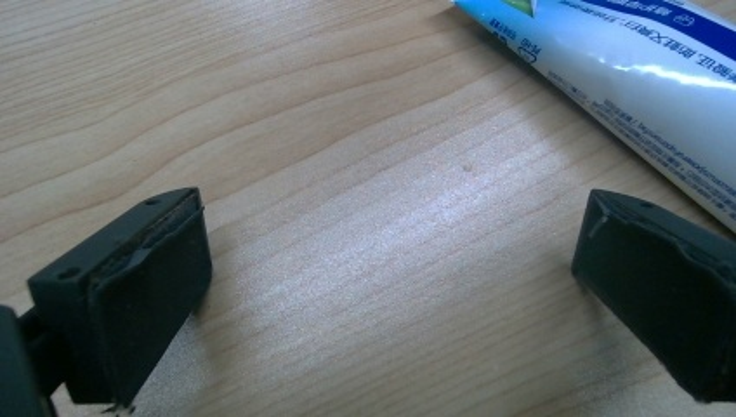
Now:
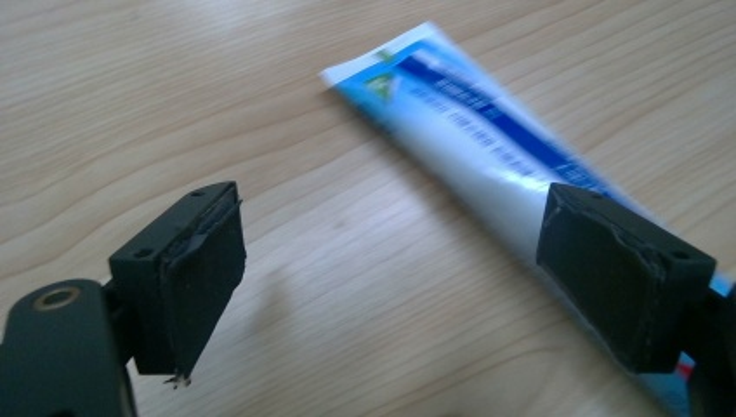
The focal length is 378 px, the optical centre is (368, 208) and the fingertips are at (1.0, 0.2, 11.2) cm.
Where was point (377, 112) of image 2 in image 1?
[515, 27]
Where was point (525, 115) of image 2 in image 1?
[728, 23]
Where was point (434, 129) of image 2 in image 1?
[599, 40]
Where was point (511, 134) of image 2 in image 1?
[711, 45]
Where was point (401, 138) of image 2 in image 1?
[548, 58]
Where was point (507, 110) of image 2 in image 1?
[702, 17]
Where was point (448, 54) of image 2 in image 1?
out of view
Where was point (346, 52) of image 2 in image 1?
out of view
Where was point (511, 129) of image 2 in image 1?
[714, 38]
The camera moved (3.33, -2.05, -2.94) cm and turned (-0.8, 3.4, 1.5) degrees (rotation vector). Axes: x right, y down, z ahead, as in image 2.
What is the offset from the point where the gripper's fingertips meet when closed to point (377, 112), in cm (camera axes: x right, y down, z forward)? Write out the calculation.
Match in image 1: (515, 27)
Lens distortion: small
Corrected for the turn = (515, 27) rotated by (0.8, -3.4, -1.5) degrees = (486, 21)
Shift in x = 486 − 377 = 109 px
Pixels from centre = 486 − 368 = 118 px
Depth = (focal length × move right − pixels from centre × move ahead) ÷ shift = (378 × 3.33 − 118 × (-2.94)) ÷ 109 = (1258.74 − (-346.92)) ÷ 109 = 1605.66 ÷ 109 = 14.7 cm
Right of the camera = (x − centre x) × depth ÷ focal length = (377 − 368) × 14.7 ÷ 378 = 0.3 cm
Down from the camera = (y − centre y) × depth ÷ focal length = (112 − 208) × 14.7 ÷ 378 = -3.7 cm
From the fingertips = (right, down, depth) − fingertips = (0.3, -3.7, 14.7) − (1.0, 0.2, 11.2) = (-0.7, -3.9, 3.5) cm
Would closing now pinch that exact spot? no
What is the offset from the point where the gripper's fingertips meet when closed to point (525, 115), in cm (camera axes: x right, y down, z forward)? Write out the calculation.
Match in image 1: (728, 23)
Lens distortion: small
Corrected for the turn = (728, 23) rotated by (0.8, -3.4, -1.5) degrees = (685, 18)
Shift in x = 685 − 525 = 160 px
Pixels from centre = 685 − 368 = 317 px
Depth = (focal length × move right − pixels from centre × move ahead) ÷ shift = (378 × 3.33 − 317 × (-2.94)) ÷ 160 = (1258.74 − (-931.98)) ÷ 160 = 2190.72 ÷ 160 = 13.7 cm
Right of the camera = (x − centre x) × depth ÷ focal length = (525 − 368) × 13.7 ÷ 378 = 5.7 cm
Down from the camera = (y − centre y) × depth ÷ focal length = (115 − 208) × 13.7 ÷ 378 = -3.4 cm
From the fingertips = (right, down, depth) − fingertips = (5.7, -3.4, 13.7) − (1.0, 0.2, 11.2) = (4.7, -3.6, 2.5) cm
Would closing now pinch that exact spot? no
